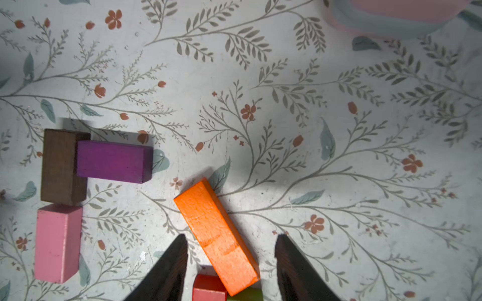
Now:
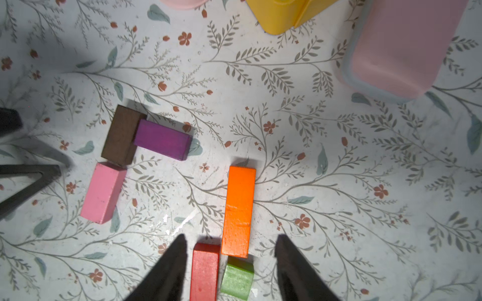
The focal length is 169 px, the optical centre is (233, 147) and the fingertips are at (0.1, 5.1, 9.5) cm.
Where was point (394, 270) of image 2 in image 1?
[444, 260]
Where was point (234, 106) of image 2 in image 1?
[198, 95]
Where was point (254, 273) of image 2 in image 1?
[263, 299]
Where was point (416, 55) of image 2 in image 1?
out of view
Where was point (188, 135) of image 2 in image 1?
[146, 147]
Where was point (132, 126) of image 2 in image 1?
[70, 152]
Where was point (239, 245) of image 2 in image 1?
[240, 273]
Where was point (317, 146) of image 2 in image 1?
[317, 122]
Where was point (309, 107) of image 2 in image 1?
[297, 72]
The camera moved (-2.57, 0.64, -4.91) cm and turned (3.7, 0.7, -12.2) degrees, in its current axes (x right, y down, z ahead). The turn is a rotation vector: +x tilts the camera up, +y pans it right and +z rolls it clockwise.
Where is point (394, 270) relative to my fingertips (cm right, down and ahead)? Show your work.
Match in image 1: (444, 260)
Lens distortion: small
Without the rotation = (444, 260) rotated by (-3.7, -0.7, 12.2) degrees = (420, 319)
Disparity in y = 319 - 270 = 49 px
Pixels from centre = 319 - 147 = 172 px
Depth = (focal length × move down - pixels from centre × move ahead) / disparity = (169 × 0.64 - 172 × (-4.91)) / 49 = (108.16 - (-844.52)) / 49 = 952.68 / 49 = 19.4 cm
Right of the camera ≈ 18.5 cm
Down from the camera ≈ 13.2 cm
From the fingertips = (right, down, depth) - fingertips = (18.5, 13.2, 19.4) - (0.1, 5.1, 9.5) = (18.4, 8.1, 9.9) cm
Between the fingers? no
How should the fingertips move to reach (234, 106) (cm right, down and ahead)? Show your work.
Match in image 1: (198, 95)
Lens distortion: small
Without the rotation = (198, 95) rotated by (-3.7, -0.7, 12.2) degrees = (207, 100)
Disparity in x = 207 - 234 = -27 px
Pixels from centre = 207 - 233 = -26 px
Depth = (focal length × move right - pixels from centre × move ahead) / disparity = (169 × (-2.57) - (-26) × (-4.91)) / (-27) = (-434.33 - 127.66) / (-27) = -561.99 / (-27) = 20.8 cm
Right of the camera ≈ 0.1 cm
Down from the camera ≈ -4.7 cm
From the fingertips = (right, down, depth) - fingertips = (0.1, -4.7, 20.8) - (0.1, 5.1, 9.5) = (0.0, -9.8, 11.3) cm
Between the fingers? no
